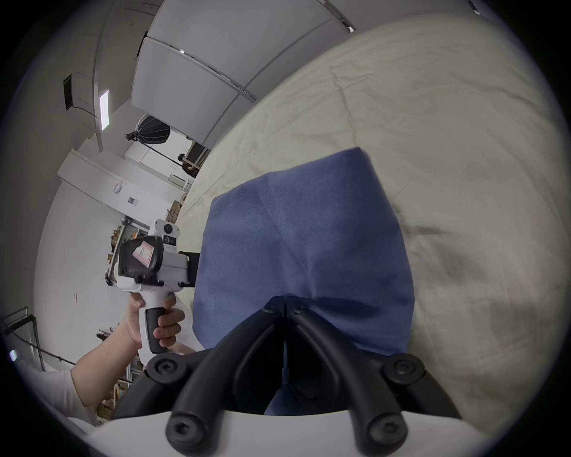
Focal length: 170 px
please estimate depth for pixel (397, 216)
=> 3.6 inches
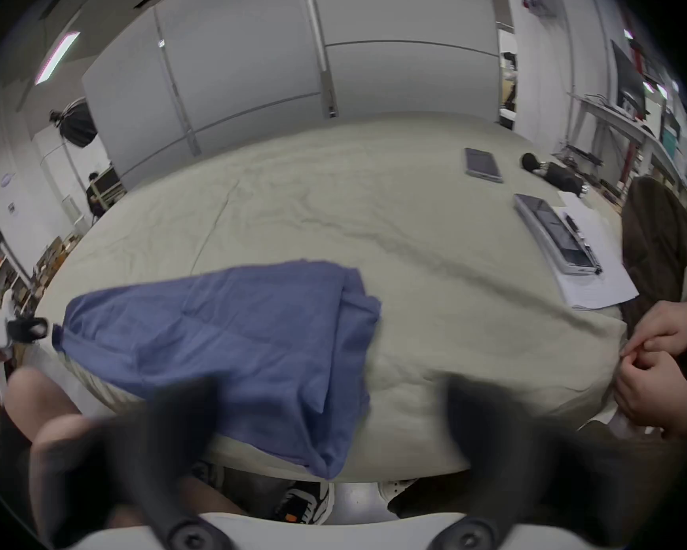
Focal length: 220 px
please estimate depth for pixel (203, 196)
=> 17.2 inches
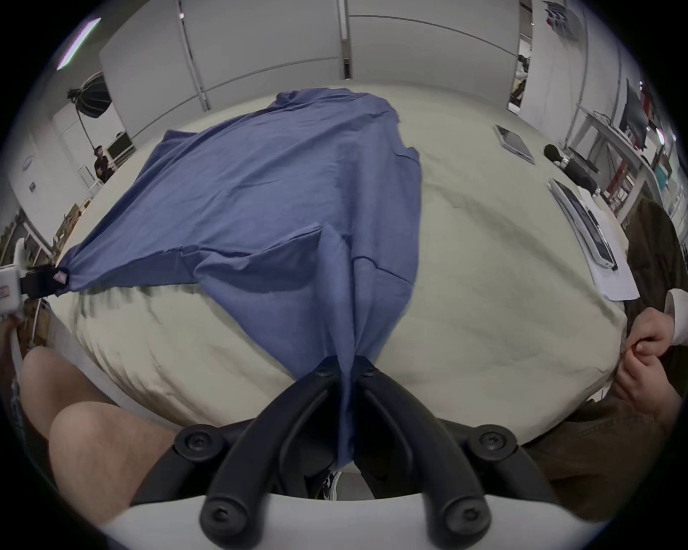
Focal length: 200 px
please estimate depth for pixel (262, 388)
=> 4.2 inches
